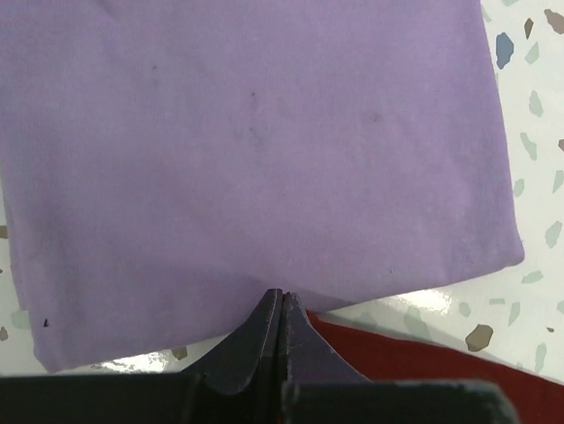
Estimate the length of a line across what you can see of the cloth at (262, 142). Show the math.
Actual span ≈ 23.4 cm
Endpoints: (3, 188), (498, 102)
Span in the image = √((498 - 3)² + (188 - 102)²) = 502 px
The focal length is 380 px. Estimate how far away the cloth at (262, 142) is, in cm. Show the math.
Distance from the camera = focal length · actual span / span in the image = 380 · 23.4 / 502 = 17.7 cm
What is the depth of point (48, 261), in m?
0.159
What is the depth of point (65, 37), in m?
0.163
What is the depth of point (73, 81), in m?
0.164
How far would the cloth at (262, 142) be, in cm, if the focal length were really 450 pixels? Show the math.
Distance from the camera = focal length · actual span / span in the image = 450 · 23.4 / 502 = 21.0 cm
